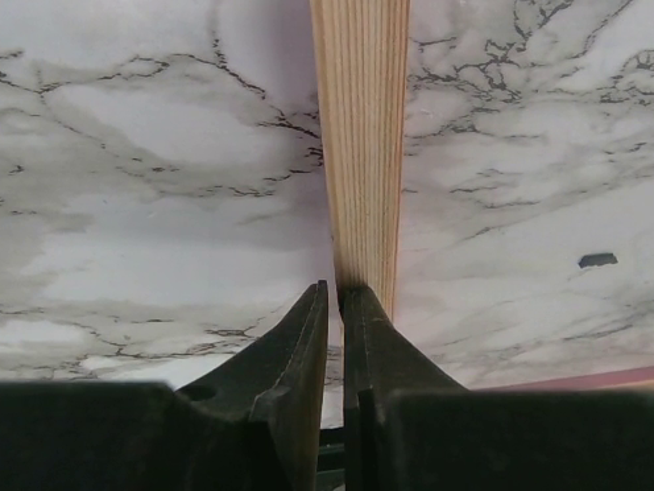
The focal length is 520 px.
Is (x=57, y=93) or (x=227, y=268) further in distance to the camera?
(x=227, y=268)

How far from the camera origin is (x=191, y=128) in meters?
0.127

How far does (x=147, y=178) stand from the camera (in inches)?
5.43

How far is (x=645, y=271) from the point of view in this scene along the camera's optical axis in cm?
18.7

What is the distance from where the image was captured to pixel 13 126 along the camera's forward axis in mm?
123

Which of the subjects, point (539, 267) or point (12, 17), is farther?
point (539, 267)

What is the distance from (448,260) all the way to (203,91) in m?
0.096

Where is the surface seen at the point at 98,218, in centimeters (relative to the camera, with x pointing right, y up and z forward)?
(-6.3, 0.8, 14.7)

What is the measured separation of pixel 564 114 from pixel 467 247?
0.178 feet

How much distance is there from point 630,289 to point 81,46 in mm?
201

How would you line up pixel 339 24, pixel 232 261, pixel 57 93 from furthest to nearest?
1. pixel 232 261
2. pixel 57 93
3. pixel 339 24

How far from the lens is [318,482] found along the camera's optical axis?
1.041ft

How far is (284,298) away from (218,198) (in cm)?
5.1

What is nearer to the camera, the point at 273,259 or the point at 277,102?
the point at 277,102

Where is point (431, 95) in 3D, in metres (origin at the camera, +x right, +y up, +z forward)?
(0.026, 0.037, 0.124)

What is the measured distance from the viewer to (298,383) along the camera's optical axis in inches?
3.16

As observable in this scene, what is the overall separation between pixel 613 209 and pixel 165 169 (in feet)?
0.447

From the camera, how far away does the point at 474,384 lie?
247mm

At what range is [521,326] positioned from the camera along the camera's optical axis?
8.25 inches

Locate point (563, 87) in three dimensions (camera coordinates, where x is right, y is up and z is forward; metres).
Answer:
(0.059, 0.039, 0.124)

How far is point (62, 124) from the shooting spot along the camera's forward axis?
124mm

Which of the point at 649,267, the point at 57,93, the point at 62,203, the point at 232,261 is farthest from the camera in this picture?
the point at 649,267

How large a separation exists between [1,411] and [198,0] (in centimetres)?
9.2
